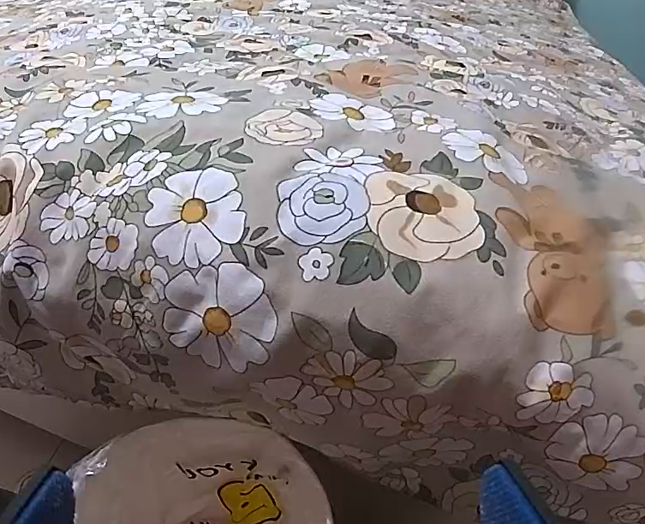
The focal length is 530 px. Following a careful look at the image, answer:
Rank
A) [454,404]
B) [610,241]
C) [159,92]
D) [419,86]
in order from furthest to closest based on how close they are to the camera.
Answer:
[419,86], [159,92], [610,241], [454,404]

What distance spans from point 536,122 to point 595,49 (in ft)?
2.814

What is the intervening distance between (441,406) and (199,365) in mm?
172

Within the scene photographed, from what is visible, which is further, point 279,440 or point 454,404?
point 279,440

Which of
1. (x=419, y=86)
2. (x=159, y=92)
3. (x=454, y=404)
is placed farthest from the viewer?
(x=419, y=86)

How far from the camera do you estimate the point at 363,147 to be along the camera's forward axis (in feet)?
1.350

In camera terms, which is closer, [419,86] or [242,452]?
[242,452]

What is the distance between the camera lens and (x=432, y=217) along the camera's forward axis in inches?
13.69

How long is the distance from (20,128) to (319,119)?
27.2 cm

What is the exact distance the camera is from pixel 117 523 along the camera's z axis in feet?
1.513

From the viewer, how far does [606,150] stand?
0.538m

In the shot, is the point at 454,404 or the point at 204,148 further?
the point at 204,148

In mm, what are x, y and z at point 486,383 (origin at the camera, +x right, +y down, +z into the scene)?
(103, 73, 310)

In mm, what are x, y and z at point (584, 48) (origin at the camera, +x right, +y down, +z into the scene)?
(660, -551, 1127)

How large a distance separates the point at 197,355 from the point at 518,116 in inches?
17.32

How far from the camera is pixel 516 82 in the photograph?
0.670 m

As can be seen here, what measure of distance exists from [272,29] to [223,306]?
0.583 meters

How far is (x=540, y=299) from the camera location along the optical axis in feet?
1.036

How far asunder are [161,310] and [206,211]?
0.075 metres

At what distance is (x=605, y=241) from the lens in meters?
0.379

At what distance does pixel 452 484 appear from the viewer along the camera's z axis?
0.421 metres

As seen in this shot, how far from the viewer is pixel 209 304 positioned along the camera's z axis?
0.340 m

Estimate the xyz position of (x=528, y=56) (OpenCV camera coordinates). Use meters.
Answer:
(0.385, -0.392, 0.877)
